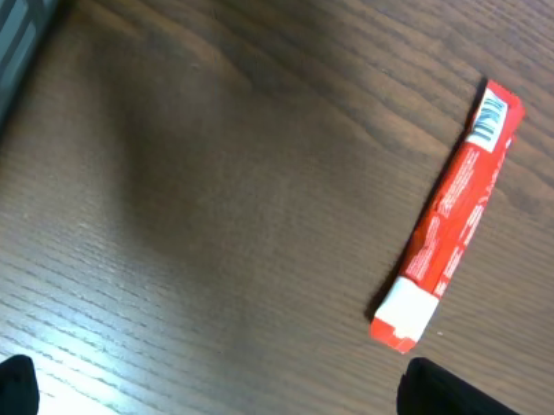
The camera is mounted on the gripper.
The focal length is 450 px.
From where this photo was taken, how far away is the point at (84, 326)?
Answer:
21 centimetres
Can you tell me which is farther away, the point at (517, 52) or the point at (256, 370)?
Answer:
The point at (517, 52)
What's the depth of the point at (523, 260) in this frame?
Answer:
27 centimetres
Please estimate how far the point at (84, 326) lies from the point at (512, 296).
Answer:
24 centimetres
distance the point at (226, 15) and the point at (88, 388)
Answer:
20 centimetres
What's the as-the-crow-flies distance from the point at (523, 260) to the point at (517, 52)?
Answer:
12 centimetres
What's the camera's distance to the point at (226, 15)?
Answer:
23 centimetres
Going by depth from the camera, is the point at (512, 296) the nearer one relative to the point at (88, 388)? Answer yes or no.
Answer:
No
